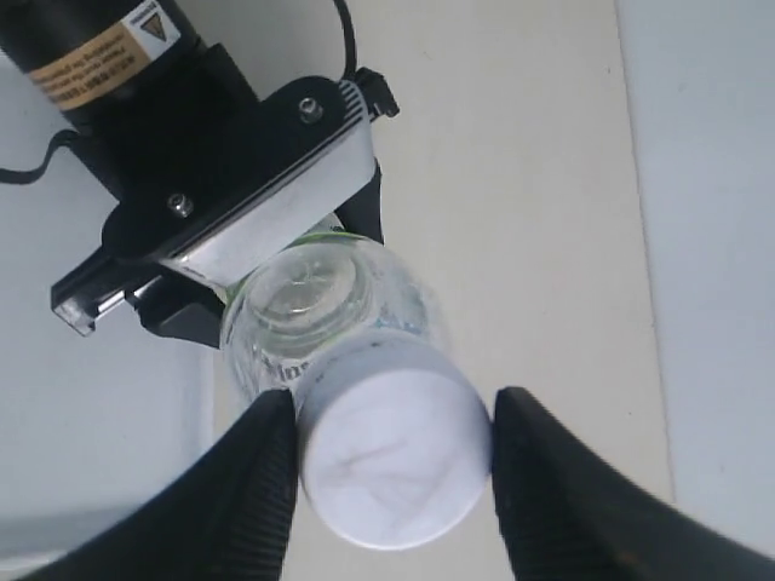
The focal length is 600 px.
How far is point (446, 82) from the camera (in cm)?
37.4
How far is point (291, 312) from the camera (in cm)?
17.9
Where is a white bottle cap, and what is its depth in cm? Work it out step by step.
Pixel: (396, 430)
Edges: (389, 331), (402, 549)
Span in pixels = √((402 - 389)² + (549 - 331)²) = 218 px
Actual span ≈ 4.0 cm
Depth = focal length × actual span / span in pixels = 600 × 4.0 / 218 = 11.0 cm
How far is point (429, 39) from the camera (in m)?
0.371
